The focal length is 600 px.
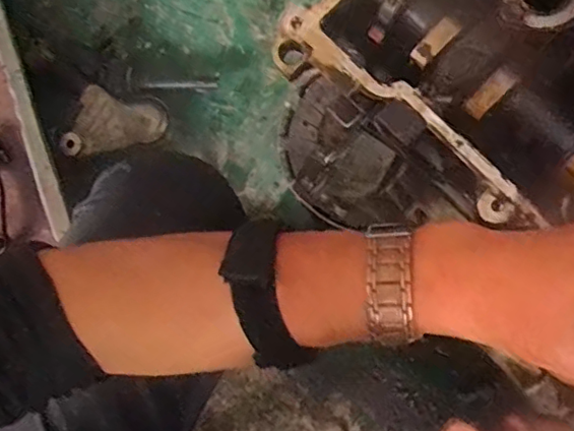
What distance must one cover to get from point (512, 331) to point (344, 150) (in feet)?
1.02

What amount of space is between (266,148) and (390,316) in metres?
0.58

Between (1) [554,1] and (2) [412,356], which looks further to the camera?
(2) [412,356]

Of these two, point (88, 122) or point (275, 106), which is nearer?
point (88, 122)

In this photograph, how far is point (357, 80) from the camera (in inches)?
12.26

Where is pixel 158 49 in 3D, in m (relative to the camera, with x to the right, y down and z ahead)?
(-0.185, -0.240, 0.863)

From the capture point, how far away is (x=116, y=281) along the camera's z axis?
0.29 m

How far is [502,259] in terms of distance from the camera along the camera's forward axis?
0.25 m

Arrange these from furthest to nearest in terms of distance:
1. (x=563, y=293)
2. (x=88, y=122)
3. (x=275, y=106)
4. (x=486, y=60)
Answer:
(x=275, y=106)
(x=88, y=122)
(x=486, y=60)
(x=563, y=293)

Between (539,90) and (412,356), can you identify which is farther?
(412,356)

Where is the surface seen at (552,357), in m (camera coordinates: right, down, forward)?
(0.103, 0.055, 0.238)

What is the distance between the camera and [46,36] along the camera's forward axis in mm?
774

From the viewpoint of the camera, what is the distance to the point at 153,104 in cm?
79.9

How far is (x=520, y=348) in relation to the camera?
0.24m

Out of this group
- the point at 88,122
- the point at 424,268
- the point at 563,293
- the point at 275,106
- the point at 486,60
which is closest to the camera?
the point at 563,293

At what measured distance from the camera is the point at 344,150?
53.4 centimetres

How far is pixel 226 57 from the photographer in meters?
0.86

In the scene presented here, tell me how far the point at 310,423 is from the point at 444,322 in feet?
1.84

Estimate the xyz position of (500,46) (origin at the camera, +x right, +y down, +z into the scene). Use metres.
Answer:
(0.098, -0.077, 0.279)

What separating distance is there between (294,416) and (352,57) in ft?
1.85

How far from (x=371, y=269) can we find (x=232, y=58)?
2.182 feet

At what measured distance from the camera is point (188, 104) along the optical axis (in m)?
0.82

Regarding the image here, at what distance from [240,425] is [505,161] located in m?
0.56
